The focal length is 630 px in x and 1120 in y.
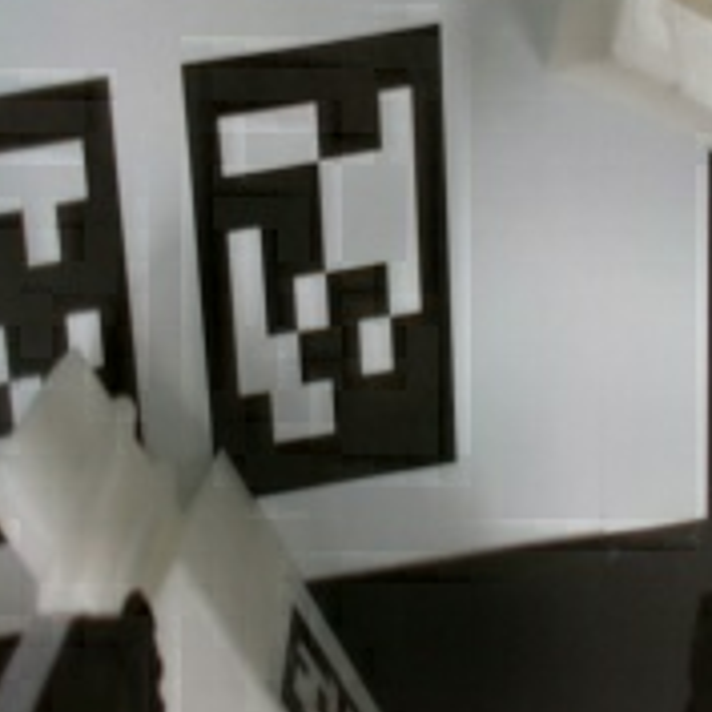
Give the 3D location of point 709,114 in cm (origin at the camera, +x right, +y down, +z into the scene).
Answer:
(5.2, -2.0, 9.1)

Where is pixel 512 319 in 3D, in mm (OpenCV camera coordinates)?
(31, -4, 124)

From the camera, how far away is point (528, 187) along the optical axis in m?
0.121

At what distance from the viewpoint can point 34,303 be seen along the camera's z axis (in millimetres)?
123

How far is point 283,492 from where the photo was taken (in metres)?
0.128

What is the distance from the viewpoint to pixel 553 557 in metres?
0.130

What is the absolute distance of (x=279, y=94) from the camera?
0.118 m

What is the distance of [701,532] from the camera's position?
12.9 centimetres

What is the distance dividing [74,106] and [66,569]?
0.156 feet

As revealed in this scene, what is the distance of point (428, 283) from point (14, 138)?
0.078m

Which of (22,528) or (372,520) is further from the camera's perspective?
(372,520)

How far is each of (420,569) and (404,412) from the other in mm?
19

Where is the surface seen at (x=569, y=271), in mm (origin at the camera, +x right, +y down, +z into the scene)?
(42, -9, 123)

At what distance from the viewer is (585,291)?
123 mm

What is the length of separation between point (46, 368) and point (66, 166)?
0.022m

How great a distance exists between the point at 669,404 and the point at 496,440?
3.5cm

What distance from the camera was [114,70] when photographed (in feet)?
0.387

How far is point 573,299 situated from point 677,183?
0.023m

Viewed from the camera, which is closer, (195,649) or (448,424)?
(195,649)

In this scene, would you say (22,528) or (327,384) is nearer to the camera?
(22,528)

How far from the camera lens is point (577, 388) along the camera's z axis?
12.5 centimetres
